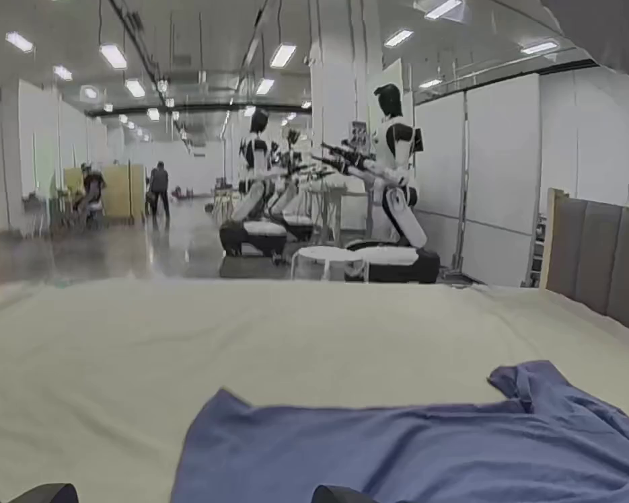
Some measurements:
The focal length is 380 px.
What distance is the surface at x=32, y=356 from the camera at in inches?
19.6 in
What is the distance between the camera and the surface at x=288, y=441 in inches?
15.0 in
Tell me the distance from the viewpoint to the surface at x=469, y=274. [inches]
142.0 in
Where along the depth axis is the surface at x=249, y=495, counting from the camera in inches?
11.4 in
If I'm looking through this camera, how far away is the surface at x=100, y=136 in inches?
277.1 in
